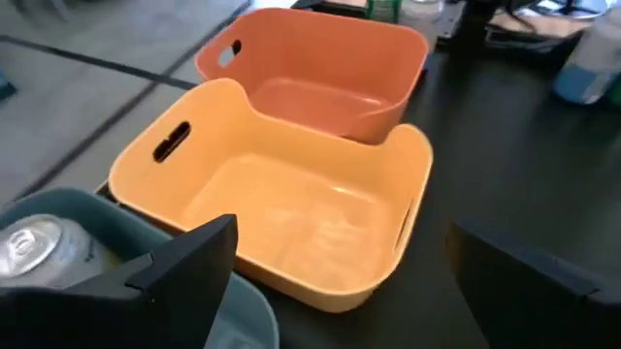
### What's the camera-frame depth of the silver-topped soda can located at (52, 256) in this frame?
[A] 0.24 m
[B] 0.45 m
[A] 0.24 m

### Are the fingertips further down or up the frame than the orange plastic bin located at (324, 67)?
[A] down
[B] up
[A] down

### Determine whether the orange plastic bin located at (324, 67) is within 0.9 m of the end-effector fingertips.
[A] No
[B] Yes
[B] Yes

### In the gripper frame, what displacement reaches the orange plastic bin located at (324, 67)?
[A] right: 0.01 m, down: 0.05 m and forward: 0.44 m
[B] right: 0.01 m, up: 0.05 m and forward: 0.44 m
[B] right: 0.01 m, up: 0.05 m and forward: 0.44 m

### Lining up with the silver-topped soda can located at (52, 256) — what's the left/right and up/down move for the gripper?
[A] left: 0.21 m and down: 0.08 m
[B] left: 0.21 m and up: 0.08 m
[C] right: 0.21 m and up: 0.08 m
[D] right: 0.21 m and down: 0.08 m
[A] left: 0.21 m and down: 0.08 m

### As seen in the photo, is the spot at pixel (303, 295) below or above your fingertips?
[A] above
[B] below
[B] below

